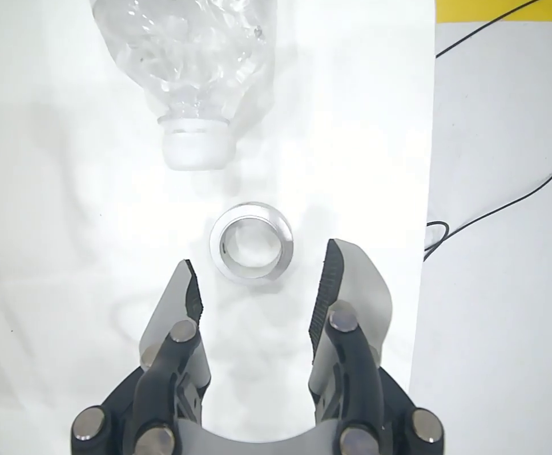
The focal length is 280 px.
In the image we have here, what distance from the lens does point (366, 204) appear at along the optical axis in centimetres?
16.4

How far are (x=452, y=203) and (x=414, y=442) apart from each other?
824 millimetres

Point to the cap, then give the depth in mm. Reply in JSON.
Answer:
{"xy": [194, 146], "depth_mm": 118}

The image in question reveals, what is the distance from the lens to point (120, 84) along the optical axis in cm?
15.4

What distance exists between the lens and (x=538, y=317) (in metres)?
0.815

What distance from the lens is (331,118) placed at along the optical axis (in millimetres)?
154

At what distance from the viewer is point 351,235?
0.554 ft

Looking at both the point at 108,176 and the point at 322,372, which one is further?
the point at 108,176

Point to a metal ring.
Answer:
[253, 249]

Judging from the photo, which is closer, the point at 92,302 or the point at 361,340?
the point at 361,340

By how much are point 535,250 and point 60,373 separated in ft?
3.537

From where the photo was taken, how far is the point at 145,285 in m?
0.186

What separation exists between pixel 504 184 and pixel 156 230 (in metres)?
0.888

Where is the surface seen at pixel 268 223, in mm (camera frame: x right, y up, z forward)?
(-5, 0, 158)

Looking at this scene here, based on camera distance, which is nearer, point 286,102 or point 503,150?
point 286,102

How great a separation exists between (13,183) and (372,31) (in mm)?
233

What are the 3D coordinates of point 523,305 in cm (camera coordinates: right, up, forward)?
(75.7, -24.0, 80.6)

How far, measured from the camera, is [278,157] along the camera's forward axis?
0.526 feet

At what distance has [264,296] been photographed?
0.182 m
